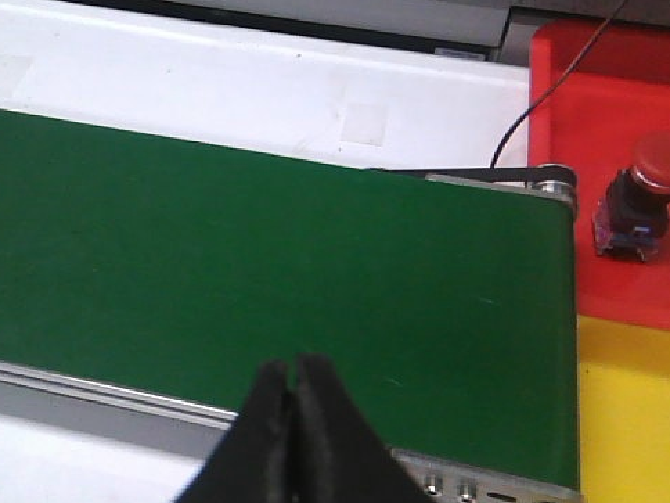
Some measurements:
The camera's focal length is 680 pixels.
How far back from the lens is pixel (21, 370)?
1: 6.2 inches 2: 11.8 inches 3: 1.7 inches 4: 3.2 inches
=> 2
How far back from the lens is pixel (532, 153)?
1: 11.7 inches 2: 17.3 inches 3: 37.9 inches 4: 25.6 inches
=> 2
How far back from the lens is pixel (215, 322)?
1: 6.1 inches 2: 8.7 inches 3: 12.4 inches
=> 3
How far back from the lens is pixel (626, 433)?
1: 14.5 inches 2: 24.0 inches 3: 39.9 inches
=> 1
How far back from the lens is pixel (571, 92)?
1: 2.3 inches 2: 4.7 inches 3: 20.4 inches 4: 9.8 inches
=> 3
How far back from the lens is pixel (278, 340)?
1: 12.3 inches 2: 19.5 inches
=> 1
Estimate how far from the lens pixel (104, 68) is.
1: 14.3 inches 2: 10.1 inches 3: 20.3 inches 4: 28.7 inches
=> 3
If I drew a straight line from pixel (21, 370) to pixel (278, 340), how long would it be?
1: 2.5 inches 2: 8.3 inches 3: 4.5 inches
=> 3
